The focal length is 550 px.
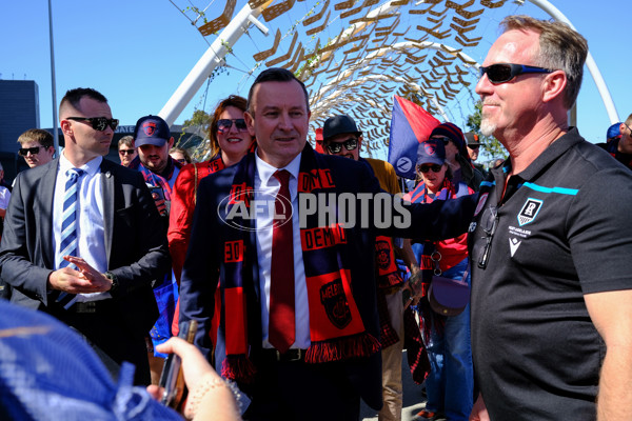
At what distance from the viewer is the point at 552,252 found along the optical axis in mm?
1713

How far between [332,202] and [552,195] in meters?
1.07

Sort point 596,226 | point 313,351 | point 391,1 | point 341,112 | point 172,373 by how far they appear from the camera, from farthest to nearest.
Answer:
point 341,112 > point 391,1 > point 313,351 > point 596,226 > point 172,373

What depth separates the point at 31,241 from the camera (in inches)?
128

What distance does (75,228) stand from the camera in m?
3.22

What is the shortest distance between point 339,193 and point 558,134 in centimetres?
101

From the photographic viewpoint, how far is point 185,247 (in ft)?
13.2

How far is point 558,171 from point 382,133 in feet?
47.0

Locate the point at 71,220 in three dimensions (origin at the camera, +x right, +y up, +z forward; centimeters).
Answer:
(-142, -6, 321)

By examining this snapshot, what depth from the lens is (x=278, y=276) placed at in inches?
97.3

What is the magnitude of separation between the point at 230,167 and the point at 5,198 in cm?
552

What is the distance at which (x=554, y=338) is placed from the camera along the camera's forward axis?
5.64ft

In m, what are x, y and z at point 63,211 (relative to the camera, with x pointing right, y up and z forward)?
(-1.47, 0.00, 3.22)

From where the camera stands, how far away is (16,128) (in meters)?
51.3

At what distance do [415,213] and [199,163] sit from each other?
2.21 m

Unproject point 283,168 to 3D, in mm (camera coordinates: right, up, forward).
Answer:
(-153, 198, 2633)

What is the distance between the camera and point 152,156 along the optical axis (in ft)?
18.2

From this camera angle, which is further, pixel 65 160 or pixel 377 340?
pixel 65 160

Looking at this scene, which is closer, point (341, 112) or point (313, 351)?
point (313, 351)

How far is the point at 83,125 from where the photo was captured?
11.2ft

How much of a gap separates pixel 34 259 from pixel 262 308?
1.59 m

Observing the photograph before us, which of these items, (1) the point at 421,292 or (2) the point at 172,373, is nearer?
(2) the point at 172,373

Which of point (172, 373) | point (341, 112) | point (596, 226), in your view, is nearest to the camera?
point (172, 373)
